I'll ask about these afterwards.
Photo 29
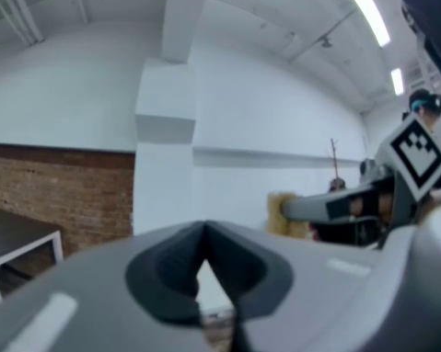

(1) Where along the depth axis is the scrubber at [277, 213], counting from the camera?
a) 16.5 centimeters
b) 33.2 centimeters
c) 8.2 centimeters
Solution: a
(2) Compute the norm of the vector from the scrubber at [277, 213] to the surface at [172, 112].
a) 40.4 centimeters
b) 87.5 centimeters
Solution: b
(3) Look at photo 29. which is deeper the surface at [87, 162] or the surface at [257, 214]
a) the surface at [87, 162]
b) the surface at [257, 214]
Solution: b
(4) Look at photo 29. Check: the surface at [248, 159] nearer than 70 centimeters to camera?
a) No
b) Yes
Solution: a
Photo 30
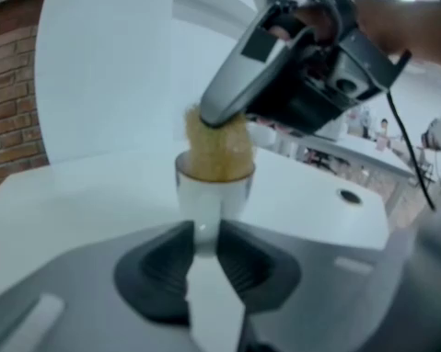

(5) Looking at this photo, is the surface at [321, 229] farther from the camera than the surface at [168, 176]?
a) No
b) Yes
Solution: a
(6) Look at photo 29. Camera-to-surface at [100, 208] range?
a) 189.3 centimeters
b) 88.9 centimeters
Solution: b
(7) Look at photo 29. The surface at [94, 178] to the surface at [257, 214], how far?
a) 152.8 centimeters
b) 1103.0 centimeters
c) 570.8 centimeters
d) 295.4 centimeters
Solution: a
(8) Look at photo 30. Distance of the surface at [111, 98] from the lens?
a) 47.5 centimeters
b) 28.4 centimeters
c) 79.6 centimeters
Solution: b
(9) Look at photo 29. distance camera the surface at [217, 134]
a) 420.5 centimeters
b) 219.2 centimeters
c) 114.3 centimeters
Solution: c
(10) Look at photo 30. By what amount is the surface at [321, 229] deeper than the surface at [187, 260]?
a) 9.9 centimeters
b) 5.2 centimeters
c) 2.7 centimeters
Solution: a
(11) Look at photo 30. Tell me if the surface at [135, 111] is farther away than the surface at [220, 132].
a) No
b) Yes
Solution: b
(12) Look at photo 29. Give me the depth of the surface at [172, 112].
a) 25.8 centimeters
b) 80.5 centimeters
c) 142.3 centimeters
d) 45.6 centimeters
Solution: b
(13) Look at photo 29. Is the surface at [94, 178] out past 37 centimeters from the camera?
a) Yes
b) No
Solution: a
